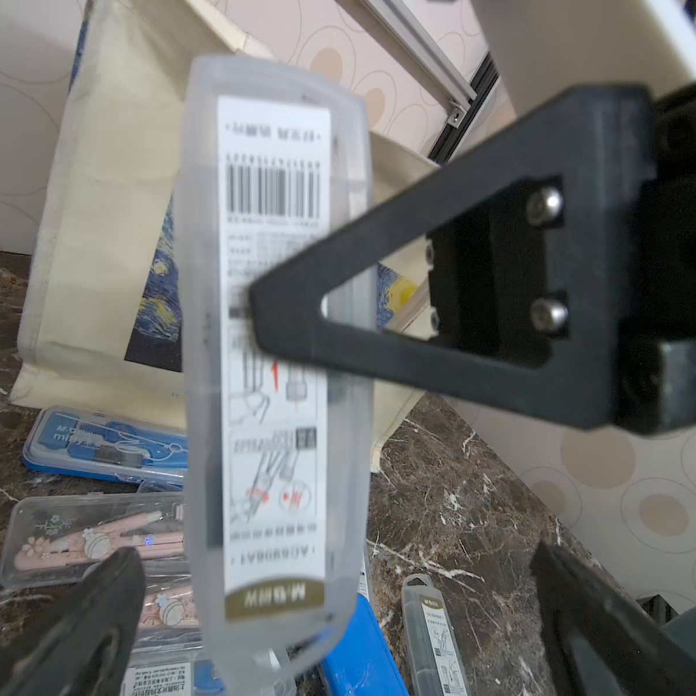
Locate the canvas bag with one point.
(98, 180)
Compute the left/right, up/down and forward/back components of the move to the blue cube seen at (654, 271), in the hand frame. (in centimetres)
not in this picture
